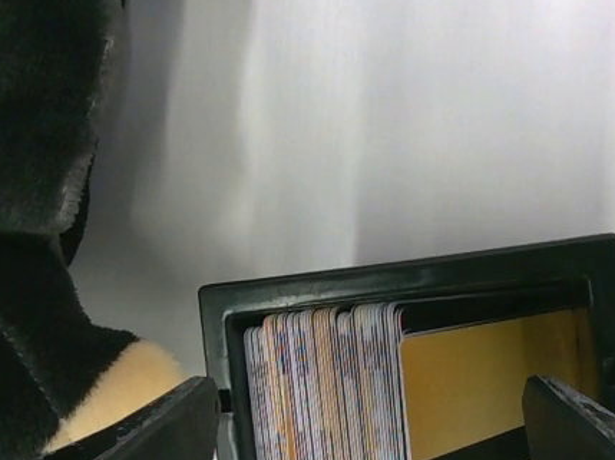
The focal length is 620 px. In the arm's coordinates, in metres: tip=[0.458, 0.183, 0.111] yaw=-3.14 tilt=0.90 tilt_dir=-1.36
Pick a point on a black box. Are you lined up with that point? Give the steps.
Black box: at (416, 265)
Going straight down, the gripper lands at: (392, 375)
Offset right in the picture ≈ 0.006 m
Offset up in the picture ≈ 0.031 m
Picture right, in the arm's axes = (cos(yaw), sin(yaw)) = (cos(-3.14), sin(-3.14)) = (-1.000, -0.002)
Picture up, in the arm's axes = (-sin(yaw), cos(yaw)) = (0.002, -1.000)
Move = offset right × picture right + offset up × picture up = 0.006 × (-1.000, -0.002) + 0.031 × (0.002, -1.000) = (-0.006, -0.031) m
New position = tip + move = (0.458, 0.183) + (-0.006, -0.031) = (0.452, 0.152) m
Length of the move = √((-0.006)² + (-0.031)²) = 0.032 m
Lined up (within 0.02 m)? 0.032 ≥ 0.02, so no
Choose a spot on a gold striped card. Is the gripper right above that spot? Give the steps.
Gold striped card: at (482, 416)
Going straight down, the gripper lands at: (392, 375)
Offset right in the picture ≈ 0.023 m
Offset up in the picture ≈ -0.013 m
Picture right, in the arm's axes = (cos(yaw), sin(yaw)) = (cos(-3.14), sin(-3.14)) = (-1.000, -0.002)
Picture up, in the arm's axes = (-sin(yaw), cos(yaw)) = (0.002, -1.000)
Move = offset right × picture right + offset up × picture up = 0.023 × (-1.000, -0.002) + (-0.013) × (0.002, -1.000) = (-0.023, 0.013) m
New position = tip + move = (0.458, 0.183) + (-0.023, 0.013) = (0.435, 0.196) m
Length of the move = √((-0.023)² + 0.013²) = 0.026 m
Lined up (within 0.02 m)? 0.026 ≥ 0.02, so no
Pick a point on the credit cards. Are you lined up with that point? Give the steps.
Credit cards: at (323, 401)
Going straight down, the gripper lands at: (392, 375)
Offset right in the picture ≈ -0.022 m
Offset up in the picture ≈ -0.008 m
Picture right, in the arm's axes = (cos(yaw), sin(yaw)) = (cos(-3.14), sin(-3.14)) = (-1.000, -0.002)
Picture up, in the arm's axes = (-sin(yaw), cos(yaw)) = (0.002, -1.000)
Move = offset right × picture right + offset up × picture up = -0.022 × (-1.000, -0.002) + (-0.008) × (0.002, -1.000) = (0.022, 0.008) m
New position = tip + move = (0.458, 0.183) + (0.022, 0.008) = (0.480, 0.191) m
Length of the move = √(0.022² + 0.008²) = 0.023 m
Lined up (within 0.02 m)? 0.023 ≥ 0.02, so no
